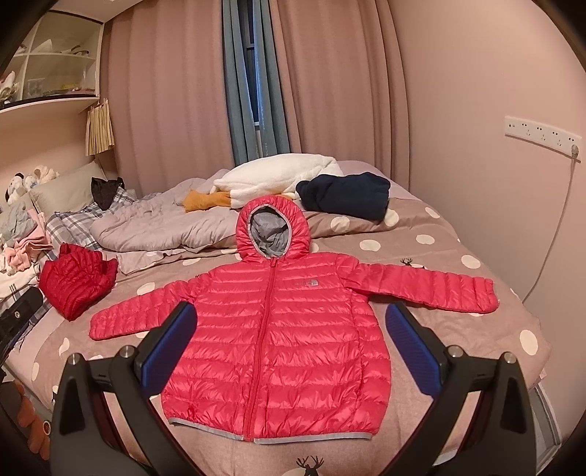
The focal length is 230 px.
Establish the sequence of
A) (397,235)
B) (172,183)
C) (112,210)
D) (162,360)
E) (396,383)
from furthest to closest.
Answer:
(172,183)
(112,210)
(397,235)
(396,383)
(162,360)

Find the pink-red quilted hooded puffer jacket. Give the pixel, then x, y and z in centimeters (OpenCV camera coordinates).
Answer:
(278, 337), at (-2.7, 17.4, 37.4)

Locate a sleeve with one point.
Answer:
(425, 286)

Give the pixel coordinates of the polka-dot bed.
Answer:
(458, 330)

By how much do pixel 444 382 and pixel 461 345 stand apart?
0.393 m

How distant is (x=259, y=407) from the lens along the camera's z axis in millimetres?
253

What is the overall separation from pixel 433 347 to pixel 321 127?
1.448 metres

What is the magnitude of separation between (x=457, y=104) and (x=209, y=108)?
148.2cm

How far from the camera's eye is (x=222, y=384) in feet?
0.955

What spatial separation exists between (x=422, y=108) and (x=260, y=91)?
1.044m

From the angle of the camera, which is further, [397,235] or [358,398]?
[397,235]

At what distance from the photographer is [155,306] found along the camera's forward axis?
479 millimetres

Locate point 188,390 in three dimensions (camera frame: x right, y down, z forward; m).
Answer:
(-0.173, 0.248, 0.277)

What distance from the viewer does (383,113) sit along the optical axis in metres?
1.252

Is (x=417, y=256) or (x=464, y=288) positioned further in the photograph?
(x=417, y=256)

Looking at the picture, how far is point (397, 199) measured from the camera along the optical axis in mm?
786

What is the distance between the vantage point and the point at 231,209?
872mm

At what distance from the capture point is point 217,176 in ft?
3.580

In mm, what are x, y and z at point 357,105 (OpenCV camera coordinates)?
(408, -868, 1229)

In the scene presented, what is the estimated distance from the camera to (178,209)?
103.4 cm
